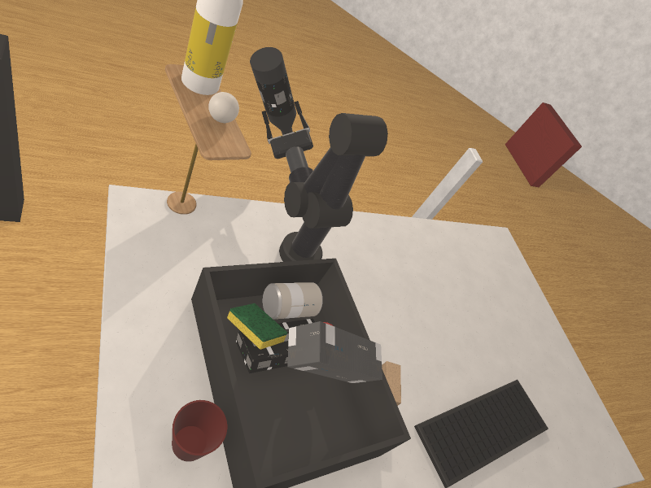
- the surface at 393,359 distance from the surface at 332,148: 0.509m.
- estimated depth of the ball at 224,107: 0.866m.
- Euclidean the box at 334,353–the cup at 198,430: 0.285m.
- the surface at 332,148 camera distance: 0.928m.
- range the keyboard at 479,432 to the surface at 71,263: 1.449m.
